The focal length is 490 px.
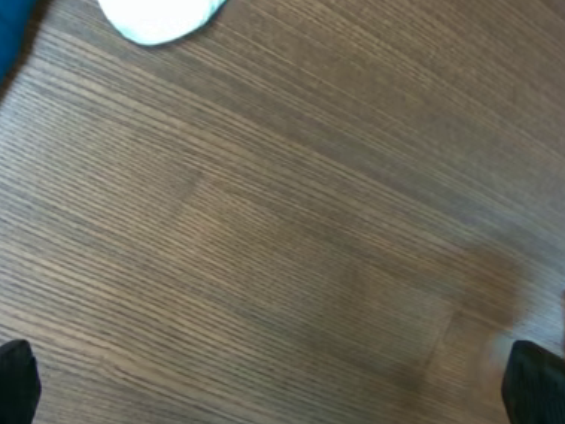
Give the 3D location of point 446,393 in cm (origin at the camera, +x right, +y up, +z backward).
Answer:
(9.4, -10.4, -28.1)

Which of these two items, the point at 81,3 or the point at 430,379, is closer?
the point at 81,3

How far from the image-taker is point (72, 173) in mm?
206

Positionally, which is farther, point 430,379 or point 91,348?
point 430,379

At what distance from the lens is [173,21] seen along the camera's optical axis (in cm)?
20.7

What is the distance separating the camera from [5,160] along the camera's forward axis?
0.647 feet

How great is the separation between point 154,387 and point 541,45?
0.936ft

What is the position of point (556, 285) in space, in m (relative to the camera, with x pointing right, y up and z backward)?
(0.170, -0.046, -0.303)

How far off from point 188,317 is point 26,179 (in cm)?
9.3

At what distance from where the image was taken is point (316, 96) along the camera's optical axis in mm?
240

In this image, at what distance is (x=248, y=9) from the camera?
0.739 ft

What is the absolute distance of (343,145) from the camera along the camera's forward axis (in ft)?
0.811

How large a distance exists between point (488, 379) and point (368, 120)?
171mm

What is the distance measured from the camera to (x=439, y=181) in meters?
0.268

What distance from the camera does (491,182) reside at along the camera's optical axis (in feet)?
0.918

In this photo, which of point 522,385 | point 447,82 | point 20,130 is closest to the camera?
point 522,385

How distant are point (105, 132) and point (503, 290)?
23.7cm

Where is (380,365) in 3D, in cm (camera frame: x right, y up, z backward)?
(5.3, -8.2, -26.5)

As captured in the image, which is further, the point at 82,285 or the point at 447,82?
the point at 447,82

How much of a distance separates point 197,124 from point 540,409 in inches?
6.96

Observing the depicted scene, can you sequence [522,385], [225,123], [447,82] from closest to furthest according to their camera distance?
[522,385] → [225,123] → [447,82]

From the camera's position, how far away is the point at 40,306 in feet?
0.678

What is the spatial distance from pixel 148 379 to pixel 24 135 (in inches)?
4.78
